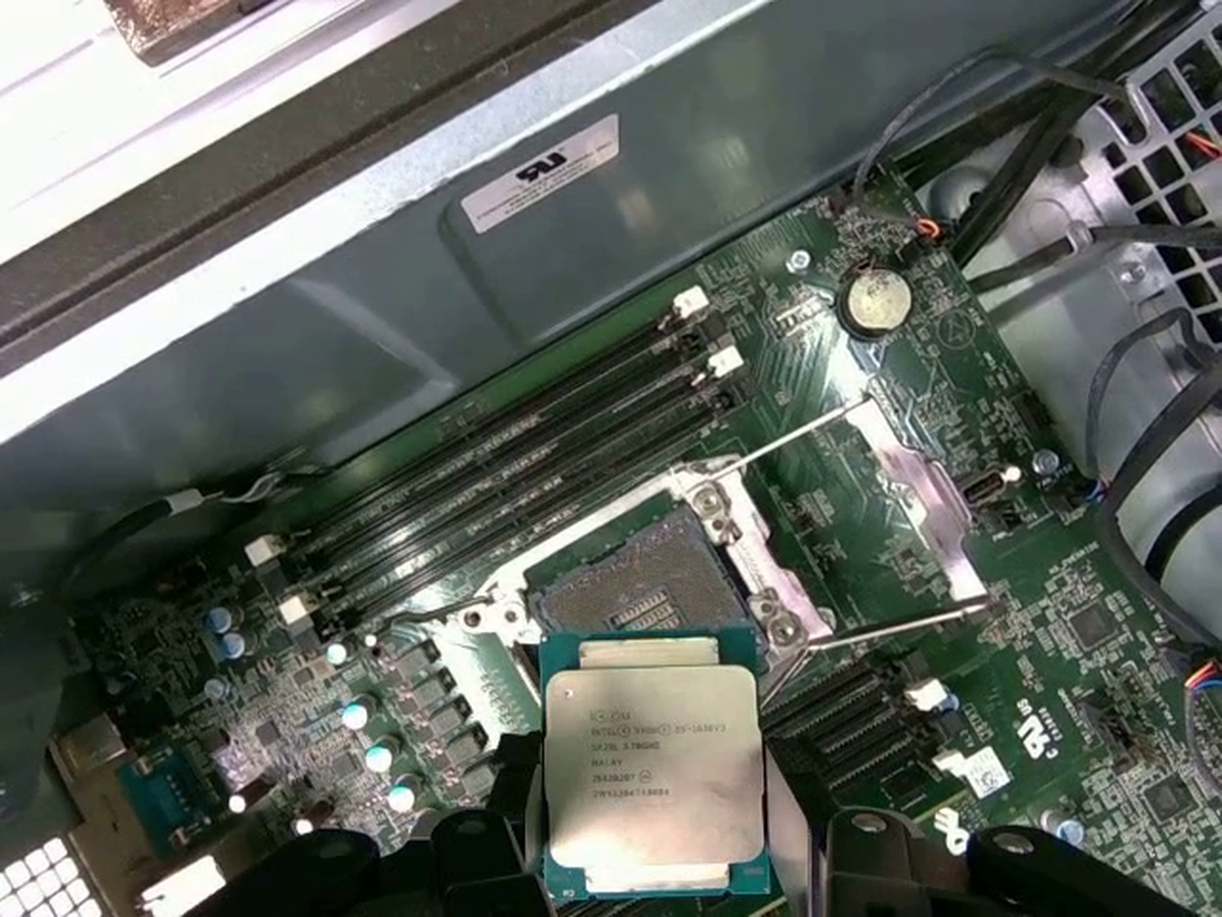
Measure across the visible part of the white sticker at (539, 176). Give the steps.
Actual size: about 3.0 cm
Opposite edges: (470, 217), (617, 132)
Apparent size = sqrt((617 - 470)^2 + (217 - 132)^2) = 170 px
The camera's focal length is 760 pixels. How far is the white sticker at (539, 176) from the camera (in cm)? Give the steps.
Distance from the camera = focal length * actual size / apparent size = 760 * 3.0 / 170 = 13.4 cm
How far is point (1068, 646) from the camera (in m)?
0.236
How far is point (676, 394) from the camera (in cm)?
23.8
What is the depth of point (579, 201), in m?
0.152
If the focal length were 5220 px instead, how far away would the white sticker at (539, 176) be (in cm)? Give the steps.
Distance from the camera = focal length * actual size / apparent size = 5220 * 3.0 / 170 = 92.1 cm
